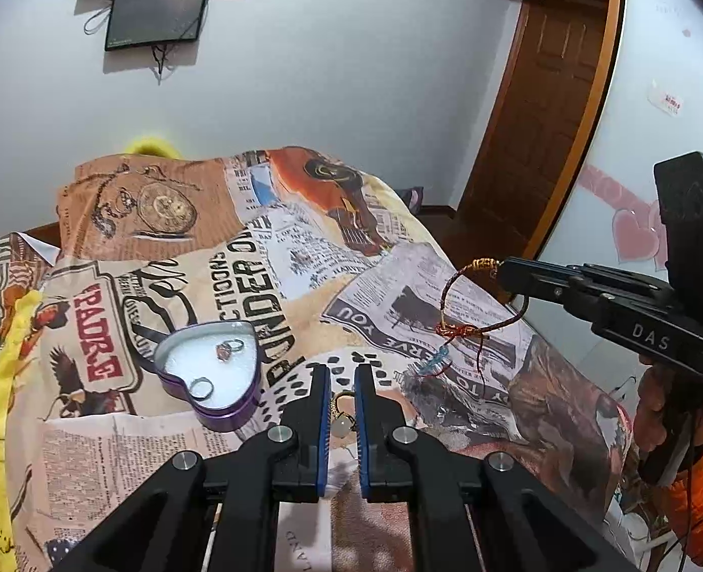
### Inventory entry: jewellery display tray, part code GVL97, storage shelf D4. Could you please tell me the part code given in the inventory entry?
The part code is GVL97.

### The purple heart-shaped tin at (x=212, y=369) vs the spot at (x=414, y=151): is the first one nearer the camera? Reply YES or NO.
YES.

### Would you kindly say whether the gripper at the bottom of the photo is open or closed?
The gripper is partly open, with a narrow gap between its jaws.

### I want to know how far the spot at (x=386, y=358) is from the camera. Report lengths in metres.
Approx. 0.278 m.

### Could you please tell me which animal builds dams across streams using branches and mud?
Beavers build dams across streams using branches and mud.

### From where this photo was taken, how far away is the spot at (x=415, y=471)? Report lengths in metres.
Approx. 0.065 m.

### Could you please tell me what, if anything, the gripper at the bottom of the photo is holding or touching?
A small gold-coloured piece with a pale round stone is between its jaws, though it isn't clear whether it is firmly gripped.

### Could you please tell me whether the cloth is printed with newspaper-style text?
Yes, it is.

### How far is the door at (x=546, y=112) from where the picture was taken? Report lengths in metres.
Approx. 1.460 m.

